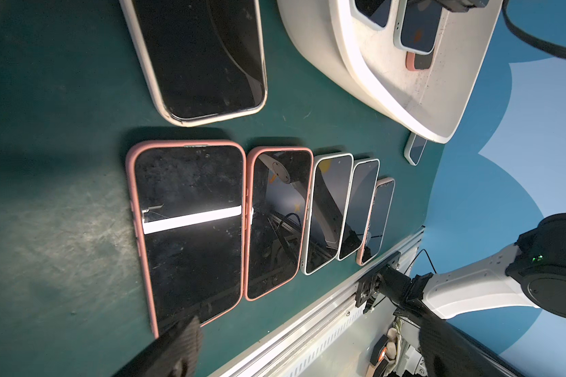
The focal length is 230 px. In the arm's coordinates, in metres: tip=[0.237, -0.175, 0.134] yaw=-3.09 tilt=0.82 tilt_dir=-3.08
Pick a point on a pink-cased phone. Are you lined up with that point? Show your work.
Pink-cased phone: pixel (140, 147)
Where the gripper would land if it went straight down: (195, 214)
Error right in the picture ≈ -0.019 m
Error up in the picture ≈ 0.051 m
Picture right, in the arm's axes = (cos(yaw), sin(yaw)) = (cos(-3.09), sin(-3.09)) = (-0.999, -0.052)
Picture up, in the arm's axes = (-sin(yaw), cos(yaw)) = (0.052, -0.999)
Move = error right × picture right + error up × picture up = -0.019 × (-0.999, -0.052) + 0.051 × (0.052, -0.999) = (0.022, -0.050) m
Target = tip + move = (0.237, -0.175) + (0.022, -0.050) = (0.259, -0.225) m
Distance to move = √(0.022² + (-0.050)²) = 0.055 m
Lined up (within 0.02 m)? 0.055 ≥ 0.02, so no
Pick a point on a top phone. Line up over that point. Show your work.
Top phone: pixel (194, 26)
Where the gripper would land if it went straight down: (195, 214)
Error right in the picture ≈ 0.023 m
Error up in the picture ≈ 0.108 m
Picture right, in the arm's axes = (cos(yaw), sin(yaw)) = (cos(-3.09), sin(-3.09)) = (-0.999, -0.052)
Picture up, in the arm's axes = (-sin(yaw), cos(yaw)) = (0.052, -0.999)
Move = error right × picture right + error up × picture up = 0.023 × (-0.999, -0.052) + 0.108 × (0.052, -0.999) = (-0.017, -0.109) m
Target = tip + move = (0.237, -0.175) + (-0.017, -0.109) = (0.220, -0.284) m
Distance to move = √((-0.017)² + (-0.109)²) = 0.110 m
Lined up already (within 0.02 m)? 0.110 ≥ 0.02, so no
